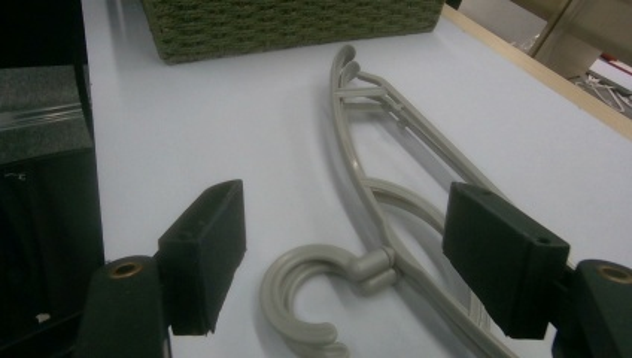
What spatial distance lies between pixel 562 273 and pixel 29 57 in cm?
171.6

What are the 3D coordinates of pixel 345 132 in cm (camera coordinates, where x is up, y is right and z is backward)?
(4.0, 2.5, -27.0)

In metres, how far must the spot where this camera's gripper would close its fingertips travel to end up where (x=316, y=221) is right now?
0.125

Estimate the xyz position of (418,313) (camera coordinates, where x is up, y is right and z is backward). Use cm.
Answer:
(-8.2, 6.4, -19.8)

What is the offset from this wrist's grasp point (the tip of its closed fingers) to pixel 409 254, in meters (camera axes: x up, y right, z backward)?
(-0.039, 0.051, -0.093)

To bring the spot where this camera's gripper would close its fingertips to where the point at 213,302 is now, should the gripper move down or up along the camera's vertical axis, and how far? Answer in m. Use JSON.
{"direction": "down", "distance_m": 0.021}

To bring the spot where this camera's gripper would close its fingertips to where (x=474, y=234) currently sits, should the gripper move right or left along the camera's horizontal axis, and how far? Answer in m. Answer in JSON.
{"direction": "right", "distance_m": 0.034}

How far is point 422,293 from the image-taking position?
19.9 centimetres

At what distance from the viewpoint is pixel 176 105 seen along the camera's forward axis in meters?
0.301

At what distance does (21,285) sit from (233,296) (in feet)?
0.579

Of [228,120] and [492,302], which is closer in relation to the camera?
[492,302]

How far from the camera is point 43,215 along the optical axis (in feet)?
0.929

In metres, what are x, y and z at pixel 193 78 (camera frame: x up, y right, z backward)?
(0.104, -0.124, -0.328)

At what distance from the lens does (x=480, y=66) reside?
414 mm

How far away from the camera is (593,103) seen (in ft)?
1.398

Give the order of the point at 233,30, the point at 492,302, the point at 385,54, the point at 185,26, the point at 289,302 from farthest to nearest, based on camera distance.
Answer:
the point at 385,54 > the point at 233,30 > the point at 185,26 > the point at 289,302 > the point at 492,302

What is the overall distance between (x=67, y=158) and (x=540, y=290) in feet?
1.407

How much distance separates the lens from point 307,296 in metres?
0.199

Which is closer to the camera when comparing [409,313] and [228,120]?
[409,313]

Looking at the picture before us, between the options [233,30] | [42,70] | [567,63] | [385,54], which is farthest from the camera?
[567,63]

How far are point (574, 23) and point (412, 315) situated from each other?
177.7 cm

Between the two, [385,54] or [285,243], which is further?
[385,54]

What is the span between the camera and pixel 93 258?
0.854 feet

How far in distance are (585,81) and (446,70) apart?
2.043 meters

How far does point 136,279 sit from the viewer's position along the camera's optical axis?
0.064m

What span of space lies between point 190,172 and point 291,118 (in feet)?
0.349

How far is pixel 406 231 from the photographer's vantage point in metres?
0.237
